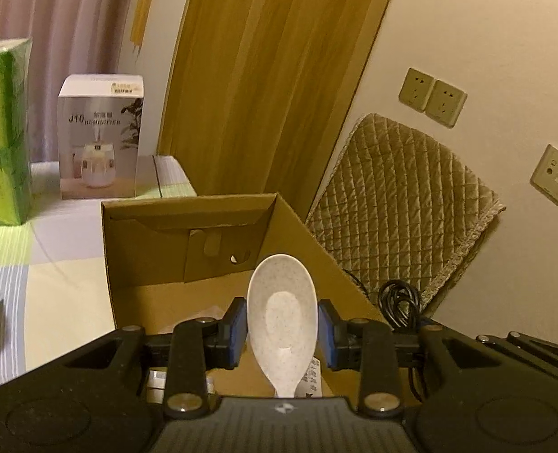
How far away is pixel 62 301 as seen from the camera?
1.094 ft

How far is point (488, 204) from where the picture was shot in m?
0.543

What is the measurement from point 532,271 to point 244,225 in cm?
56.5

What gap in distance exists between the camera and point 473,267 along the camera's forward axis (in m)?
0.636

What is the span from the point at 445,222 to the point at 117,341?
0.654 metres

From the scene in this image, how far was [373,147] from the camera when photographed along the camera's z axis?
2.493 feet

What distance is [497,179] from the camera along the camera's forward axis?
57.2 centimetres

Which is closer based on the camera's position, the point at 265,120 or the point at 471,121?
the point at 471,121

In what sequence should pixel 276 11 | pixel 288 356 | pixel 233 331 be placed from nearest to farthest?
1. pixel 233 331
2. pixel 288 356
3. pixel 276 11

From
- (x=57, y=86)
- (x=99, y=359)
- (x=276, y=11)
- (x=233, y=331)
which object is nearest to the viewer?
(x=99, y=359)

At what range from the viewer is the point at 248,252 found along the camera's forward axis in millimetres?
442

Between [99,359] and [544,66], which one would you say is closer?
[99,359]

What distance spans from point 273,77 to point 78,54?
89.9 cm

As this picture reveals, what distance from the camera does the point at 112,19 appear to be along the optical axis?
3.345 ft

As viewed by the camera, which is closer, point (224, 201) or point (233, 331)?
point (233, 331)

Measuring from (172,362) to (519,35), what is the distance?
765 millimetres

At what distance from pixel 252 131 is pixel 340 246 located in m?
0.358

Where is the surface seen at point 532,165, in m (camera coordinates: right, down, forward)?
(0.487, -0.117, 0.506)

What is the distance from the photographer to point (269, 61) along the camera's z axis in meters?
0.663

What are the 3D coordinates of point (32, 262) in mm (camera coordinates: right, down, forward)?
(-327, 48, 357)

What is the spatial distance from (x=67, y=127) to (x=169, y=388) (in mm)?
481

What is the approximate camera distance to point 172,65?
1.864 feet

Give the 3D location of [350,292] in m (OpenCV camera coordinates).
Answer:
(0.067, 0.062, 0.309)
